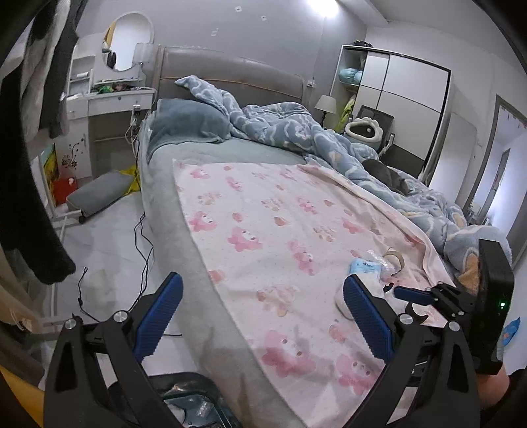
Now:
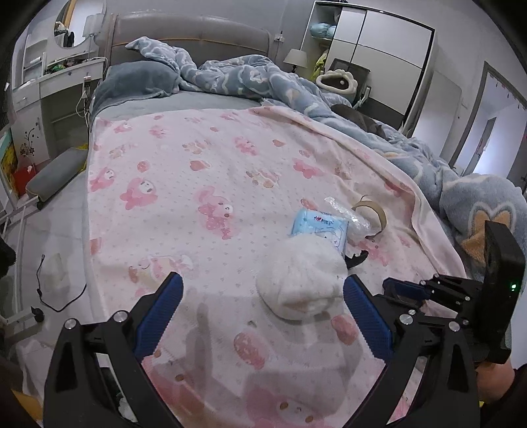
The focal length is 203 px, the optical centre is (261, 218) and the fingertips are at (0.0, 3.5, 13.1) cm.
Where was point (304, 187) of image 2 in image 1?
[351, 241]
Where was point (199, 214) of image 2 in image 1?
[293, 259]
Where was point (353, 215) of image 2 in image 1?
[384, 261]
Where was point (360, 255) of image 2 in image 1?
[389, 286]
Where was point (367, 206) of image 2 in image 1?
[392, 255]
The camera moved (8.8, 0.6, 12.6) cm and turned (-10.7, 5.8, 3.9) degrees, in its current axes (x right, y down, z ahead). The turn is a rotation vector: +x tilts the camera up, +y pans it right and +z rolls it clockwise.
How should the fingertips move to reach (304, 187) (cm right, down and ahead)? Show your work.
In image 1: (351, 241)
Lens distortion: too large to triangulate
Estimated depth ≈ 29.9 cm
Right of the camera = (x − centre x) × depth ÷ focal length = (304 − 261) × 29.9 ÷ 203 = 6.3 cm
Down from the camera = (y − centre y) × depth ÷ focal length = (187 − 218) × 29.9 ÷ 203 = -4.6 cm
From the fingertips = (right, down, depth) − fingertips = (6.3, -4.6, 29.9) − (0.0, 3.5, 13.1) = (6.3, -8.1, 16.8) cm
Between the fingers? no
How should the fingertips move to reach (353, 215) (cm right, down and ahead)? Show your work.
In image 1: (384, 261)
Lens distortion: too large to triangulate
Estimated depth ≈ 22.7 cm
Right of the camera ≈ 11.0 cm
Down from the camera ≈ -0.3 cm
From the fingertips = (right, down, depth) − fingertips = (11.0, -0.3, 22.7) − (0.0, 3.5, 13.1) = (11.0, -3.8, 9.6) cm
Between the fingers? no
